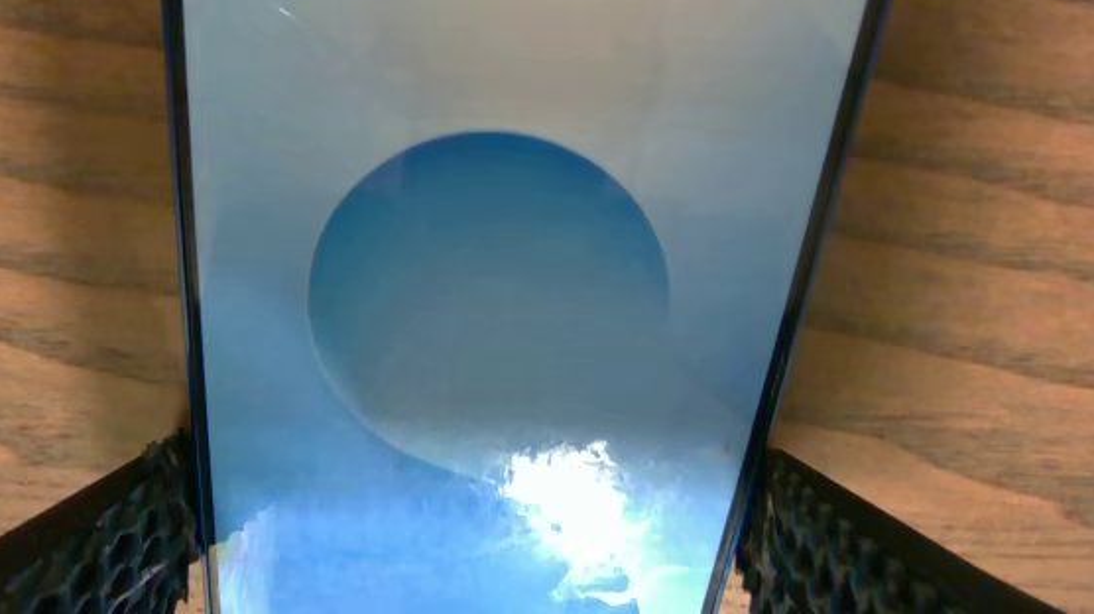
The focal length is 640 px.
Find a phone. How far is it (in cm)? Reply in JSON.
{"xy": [514, 99], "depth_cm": 6.9}
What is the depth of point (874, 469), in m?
0.094
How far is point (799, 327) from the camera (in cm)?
8.6
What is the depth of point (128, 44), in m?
0.075
